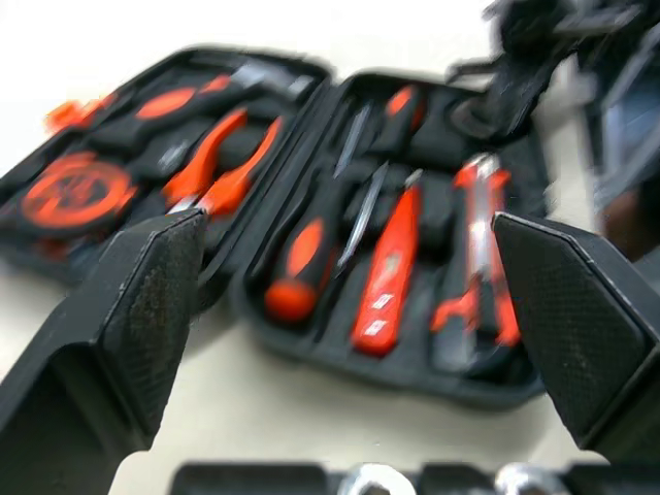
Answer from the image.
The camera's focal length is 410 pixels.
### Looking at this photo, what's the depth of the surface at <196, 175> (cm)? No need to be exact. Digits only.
23

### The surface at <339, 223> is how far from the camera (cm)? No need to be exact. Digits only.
21

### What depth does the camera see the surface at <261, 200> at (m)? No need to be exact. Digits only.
0.22

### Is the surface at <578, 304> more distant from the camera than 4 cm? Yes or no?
Yes.

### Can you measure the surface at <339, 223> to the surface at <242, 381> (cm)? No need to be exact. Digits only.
9

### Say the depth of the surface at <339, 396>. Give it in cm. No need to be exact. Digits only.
19

